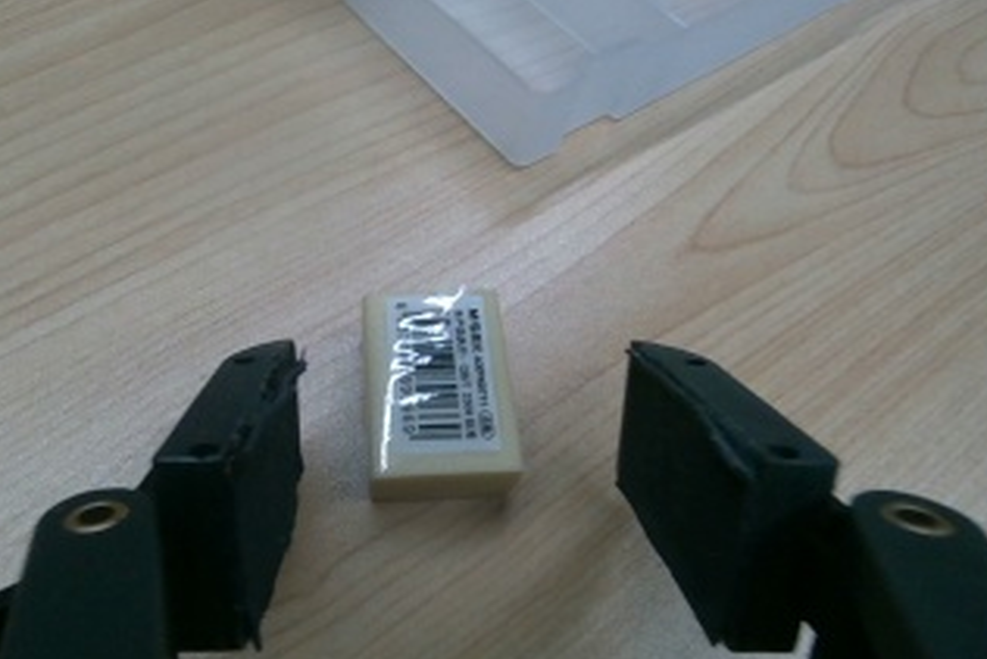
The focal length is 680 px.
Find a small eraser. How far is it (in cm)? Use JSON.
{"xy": [445, 441], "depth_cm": 10.1}
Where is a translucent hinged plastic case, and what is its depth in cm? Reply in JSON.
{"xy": [545, 54], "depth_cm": 16.2}
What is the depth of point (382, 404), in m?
0.10
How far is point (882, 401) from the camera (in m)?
0.12
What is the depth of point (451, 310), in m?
0.11
